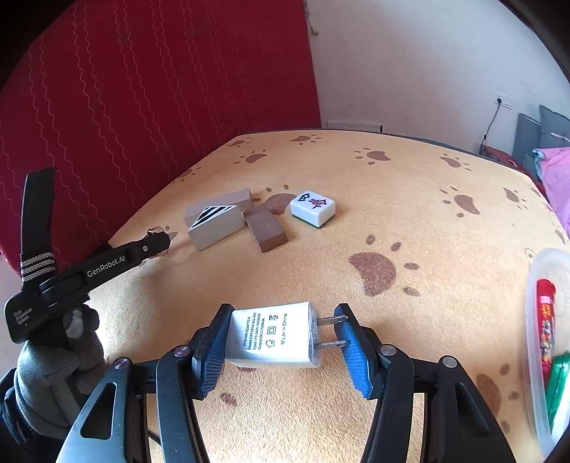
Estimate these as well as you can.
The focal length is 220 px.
I'd like the distance from the camera to the table at pixel column 410, row 214. Reply in plain English. -> Its depth is about 8.2 inches.
What distance separates the white power adapter at pixel column 273, row 335 from the camera? Reply in plain English. -> About 3.7 inches from the camera.
Please give distance of the white power adapter at pixel column 273, row 335 from the table at pixel column 410, row 214. Reply in plain English. -> Around 7.8 inches.
Straight-line distance, the spot at pixel column 301, row 415 to the spot at pixel column 378, row 328? Reply in plain English. -> 3.1 inches or so.
Depth of the spot at pixel column 385, row 92 from the viewer? Reply in plain English. -> It's roughly 42.2 inches from the lens.
What's the additional depth of the spot at pixel column 465, row 243 compared with the spot at pixel column 378, row 328? Reply in plain English. -> Around 1.2 inches, I think.
